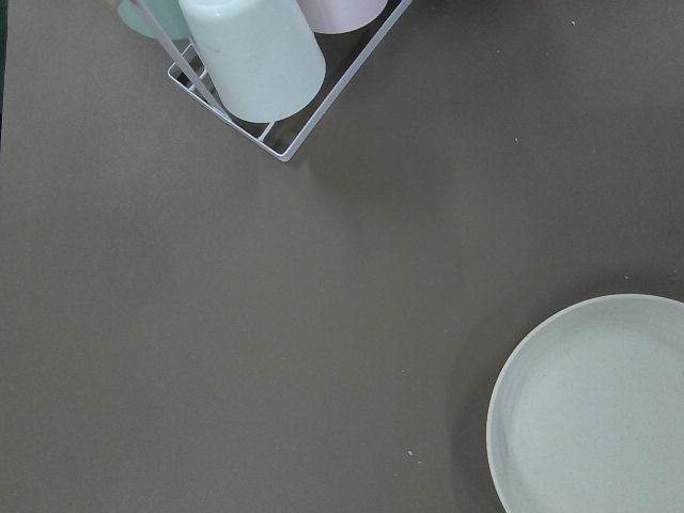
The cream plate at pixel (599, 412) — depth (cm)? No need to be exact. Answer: 36 centimetres.
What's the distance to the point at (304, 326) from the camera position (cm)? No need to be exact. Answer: 40 centimetres.
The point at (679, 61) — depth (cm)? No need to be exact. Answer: 39 centimetres.
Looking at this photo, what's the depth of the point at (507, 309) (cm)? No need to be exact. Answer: 38 centimetres.
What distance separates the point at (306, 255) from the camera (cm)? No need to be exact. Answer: 41 centimetres.
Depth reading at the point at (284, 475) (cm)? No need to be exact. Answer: 38 centimetres.
